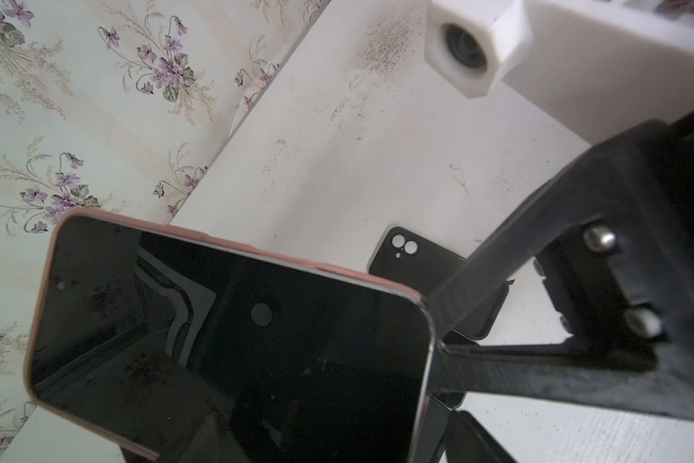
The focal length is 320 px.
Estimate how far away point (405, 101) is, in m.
0.475
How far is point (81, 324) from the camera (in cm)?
11.8
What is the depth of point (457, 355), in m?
0.094
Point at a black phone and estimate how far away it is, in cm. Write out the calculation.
Location: (185, 325)
Edges: (34, 325), (420, 420)
Apparent span = sqrt((420 - 34)^2 + (420 - 325)^2) = 398 px
Actual span: about 14.1 cm
Depth = focal length * actual span / apparent span = 320 * 14.1 / 398 = 11.3 cm
